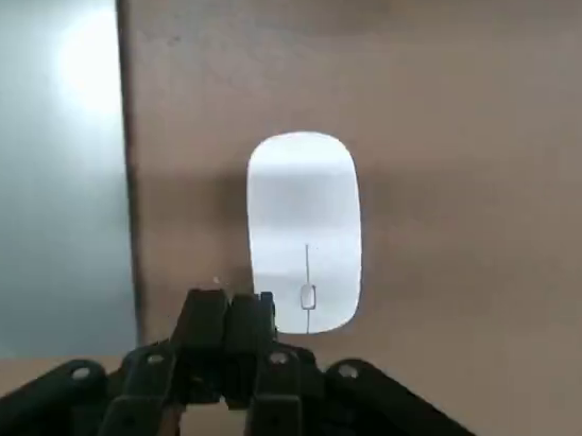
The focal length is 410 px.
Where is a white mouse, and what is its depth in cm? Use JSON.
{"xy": [304, 232], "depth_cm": 21.4}
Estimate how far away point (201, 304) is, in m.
0.134
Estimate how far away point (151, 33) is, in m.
0.215
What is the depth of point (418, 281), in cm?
23.6
